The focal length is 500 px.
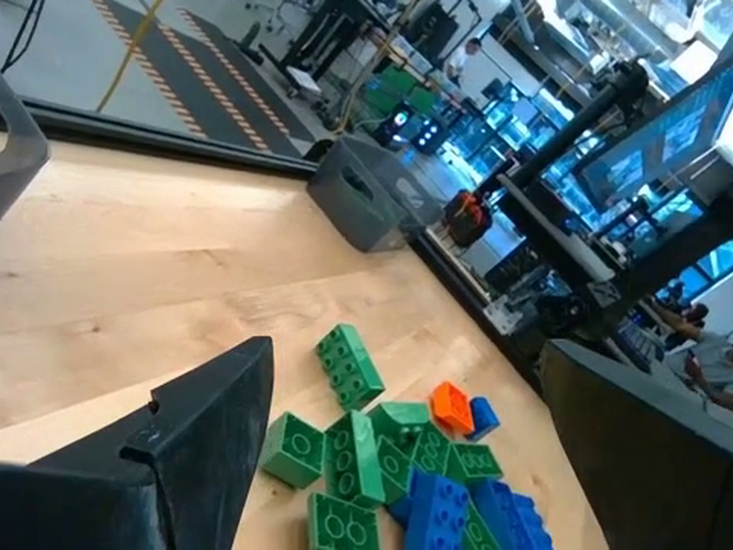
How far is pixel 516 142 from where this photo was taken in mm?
4403

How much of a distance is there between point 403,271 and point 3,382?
55.2 cm

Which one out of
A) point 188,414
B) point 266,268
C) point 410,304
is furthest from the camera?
point 410,304

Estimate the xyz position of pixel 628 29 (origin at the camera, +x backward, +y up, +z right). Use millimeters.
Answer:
(-4175, 2064, 2204)

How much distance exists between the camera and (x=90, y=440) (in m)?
0.06

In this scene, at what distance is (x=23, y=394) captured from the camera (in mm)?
226

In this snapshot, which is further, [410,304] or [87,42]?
[87,42]

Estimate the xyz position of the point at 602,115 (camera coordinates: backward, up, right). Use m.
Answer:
(-1.265, 0.407, 0.601)

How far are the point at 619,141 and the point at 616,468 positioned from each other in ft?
4.14

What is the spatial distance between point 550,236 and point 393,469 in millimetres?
1077

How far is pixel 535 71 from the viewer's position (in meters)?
4.31

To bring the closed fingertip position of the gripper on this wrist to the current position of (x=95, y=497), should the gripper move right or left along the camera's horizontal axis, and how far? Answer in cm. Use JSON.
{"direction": "left", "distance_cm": 3.5}

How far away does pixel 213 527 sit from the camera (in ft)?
0.24

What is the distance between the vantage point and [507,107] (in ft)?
14.27

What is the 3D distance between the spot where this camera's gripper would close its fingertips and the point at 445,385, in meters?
0.41

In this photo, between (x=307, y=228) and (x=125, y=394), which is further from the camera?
(x=307, y=228)

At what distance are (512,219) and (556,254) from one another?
0.15 m

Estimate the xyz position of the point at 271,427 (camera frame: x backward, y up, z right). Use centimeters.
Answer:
(-31.4, -9.7, -6.1)

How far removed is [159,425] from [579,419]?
71 millimetres

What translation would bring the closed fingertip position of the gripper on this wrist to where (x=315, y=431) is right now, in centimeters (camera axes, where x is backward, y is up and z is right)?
(-20.5, -8.0, -4.2)

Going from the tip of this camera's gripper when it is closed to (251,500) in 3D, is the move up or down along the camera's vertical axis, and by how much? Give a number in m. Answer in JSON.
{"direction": "down", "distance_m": 0.106}

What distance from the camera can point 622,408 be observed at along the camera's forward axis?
78 millimetres

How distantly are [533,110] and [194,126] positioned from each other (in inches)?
115.72

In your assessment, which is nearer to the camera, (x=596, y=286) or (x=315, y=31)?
(x=596, y=286)

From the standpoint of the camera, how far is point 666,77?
13.664 ft

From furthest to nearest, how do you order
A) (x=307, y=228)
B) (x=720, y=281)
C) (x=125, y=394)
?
(x=720, y=281), (x=307, y=228), (x=125, y=394)

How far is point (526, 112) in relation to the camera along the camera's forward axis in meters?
4.33
